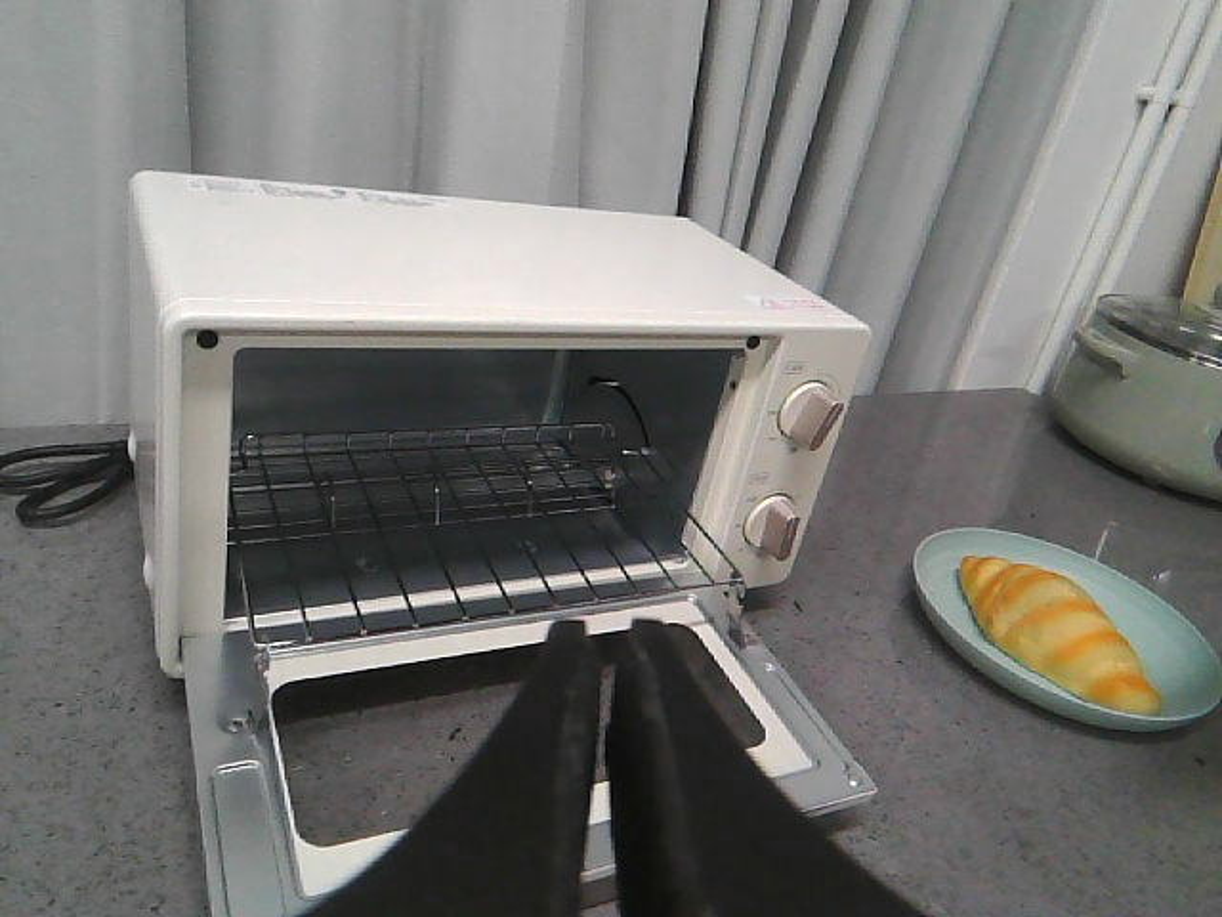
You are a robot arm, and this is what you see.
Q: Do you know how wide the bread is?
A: 0.060 meters.
